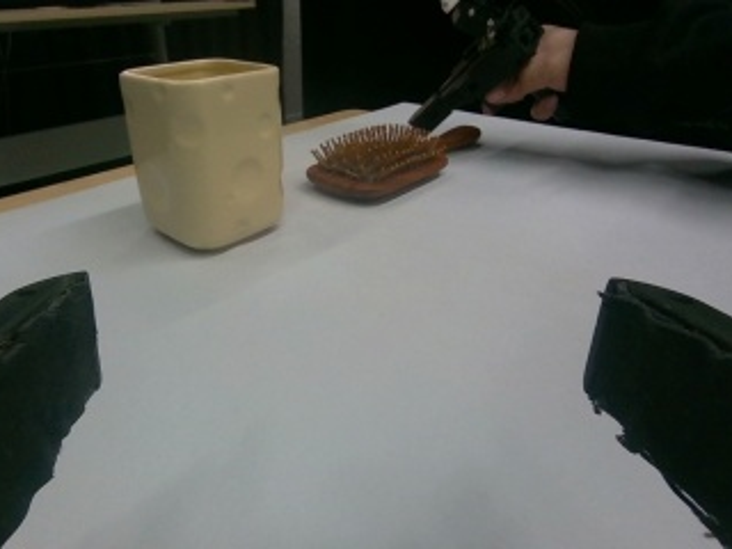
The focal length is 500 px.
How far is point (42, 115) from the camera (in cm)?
164.1
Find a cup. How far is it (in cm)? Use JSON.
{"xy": [204, 147], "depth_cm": 29.5}
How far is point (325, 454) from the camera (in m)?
0.191
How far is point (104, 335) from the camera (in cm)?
25.9
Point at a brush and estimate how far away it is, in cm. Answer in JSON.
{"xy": [376, 161], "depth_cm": 42.4}
